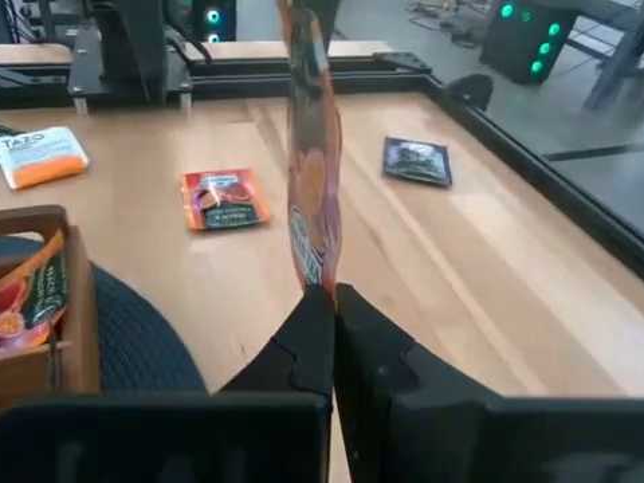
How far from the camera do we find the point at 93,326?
0.236 metres

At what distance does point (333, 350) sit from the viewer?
78mm

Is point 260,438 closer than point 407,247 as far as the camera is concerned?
Yes

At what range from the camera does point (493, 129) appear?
1.607 ft

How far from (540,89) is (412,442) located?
11.392 ft

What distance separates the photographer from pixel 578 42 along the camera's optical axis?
126.73 inches

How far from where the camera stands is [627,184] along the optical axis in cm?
223.1

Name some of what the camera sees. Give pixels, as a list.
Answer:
- orange-red tea sachet (311,149)

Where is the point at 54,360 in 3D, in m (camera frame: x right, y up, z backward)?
(-0.118, -0.053, -0.183)

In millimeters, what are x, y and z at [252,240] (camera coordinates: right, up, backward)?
(-53, 1, -327)

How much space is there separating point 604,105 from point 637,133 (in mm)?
353

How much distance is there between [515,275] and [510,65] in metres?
3.201

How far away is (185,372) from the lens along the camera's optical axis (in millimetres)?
238

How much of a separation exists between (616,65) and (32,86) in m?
3.312

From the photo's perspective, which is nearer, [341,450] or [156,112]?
[341,450]

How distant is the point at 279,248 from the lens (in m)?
0.324

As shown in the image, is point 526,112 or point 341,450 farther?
point 526,112

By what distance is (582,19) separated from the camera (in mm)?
3052
